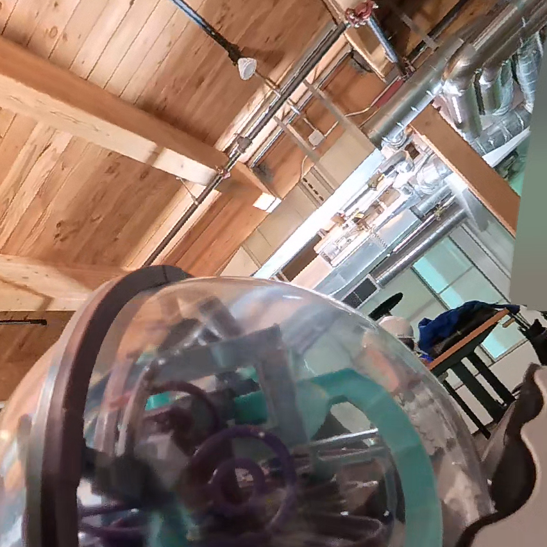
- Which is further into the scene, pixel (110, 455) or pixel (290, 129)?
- Looks like pixel (290, 129).
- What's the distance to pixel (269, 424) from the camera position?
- Its depth is about 0.13 m.
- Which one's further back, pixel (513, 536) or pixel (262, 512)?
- Pixel (262, 512).
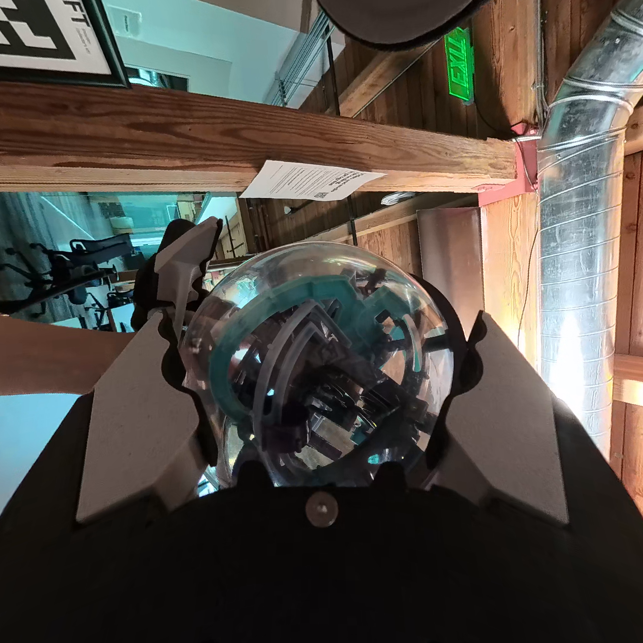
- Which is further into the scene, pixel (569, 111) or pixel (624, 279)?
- Looks like pixel (624, 279).
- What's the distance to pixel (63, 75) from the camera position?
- Its depth is about 0.47 m.
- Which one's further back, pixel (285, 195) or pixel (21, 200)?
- Pixel (21, 200).
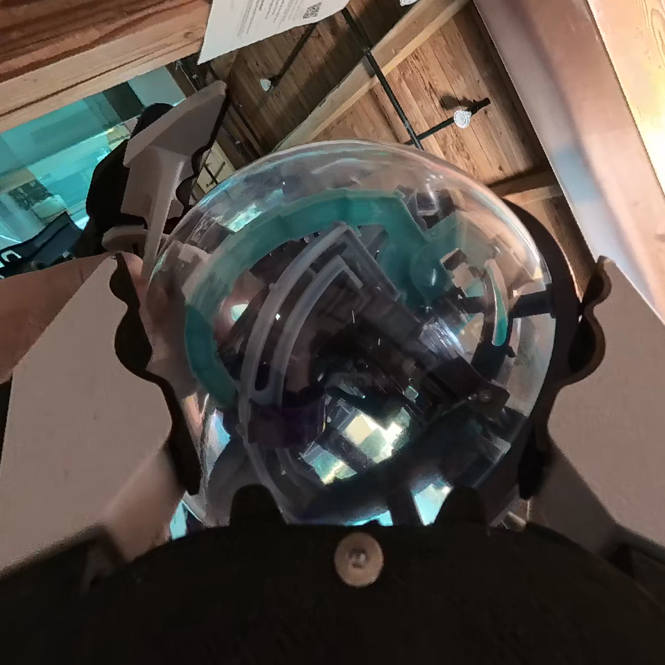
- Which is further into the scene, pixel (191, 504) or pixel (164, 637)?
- Looks like pixel (191, 504).
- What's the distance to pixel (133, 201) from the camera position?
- Its depth is about 0.19 m.
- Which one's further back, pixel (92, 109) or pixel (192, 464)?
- Pixel (92, 109).
